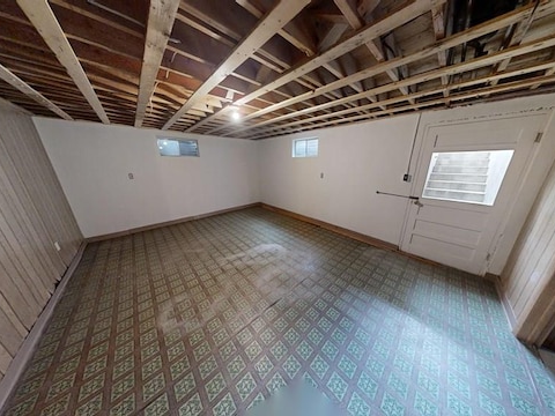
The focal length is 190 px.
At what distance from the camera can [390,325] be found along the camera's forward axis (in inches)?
69.6

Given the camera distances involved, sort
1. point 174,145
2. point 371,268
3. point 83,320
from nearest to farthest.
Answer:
point 83,320 → point 371,268 → point 174,145

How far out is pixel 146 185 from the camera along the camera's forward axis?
4.33m

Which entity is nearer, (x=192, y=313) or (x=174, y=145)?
(x=192, y=313)

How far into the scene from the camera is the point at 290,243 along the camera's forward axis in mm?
3502

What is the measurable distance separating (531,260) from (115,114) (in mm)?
5740

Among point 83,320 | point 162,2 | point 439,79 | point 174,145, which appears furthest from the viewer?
point 174,145

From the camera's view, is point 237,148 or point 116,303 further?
point 237,148

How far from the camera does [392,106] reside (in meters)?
2.47

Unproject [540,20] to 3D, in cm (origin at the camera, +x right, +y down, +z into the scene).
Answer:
(161, -114, 97)

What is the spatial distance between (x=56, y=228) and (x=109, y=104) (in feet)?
6.31

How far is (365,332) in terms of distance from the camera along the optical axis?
1.72m

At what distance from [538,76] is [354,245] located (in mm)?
2767

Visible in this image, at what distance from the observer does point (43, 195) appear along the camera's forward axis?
9.54ft

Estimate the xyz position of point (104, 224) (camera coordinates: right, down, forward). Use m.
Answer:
(-3.32, 0.34, 4.05)

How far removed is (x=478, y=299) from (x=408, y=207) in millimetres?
1401

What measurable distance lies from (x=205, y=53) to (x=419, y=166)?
2995mm

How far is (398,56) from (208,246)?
360cm

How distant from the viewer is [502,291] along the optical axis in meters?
1.97

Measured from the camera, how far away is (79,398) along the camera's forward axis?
1446 millimetres

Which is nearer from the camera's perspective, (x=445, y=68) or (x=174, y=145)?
(x=445, y=68)

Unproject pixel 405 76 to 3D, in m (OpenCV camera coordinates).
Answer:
(1.19, -1.19, 1.59)

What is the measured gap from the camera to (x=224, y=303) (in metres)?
2.22
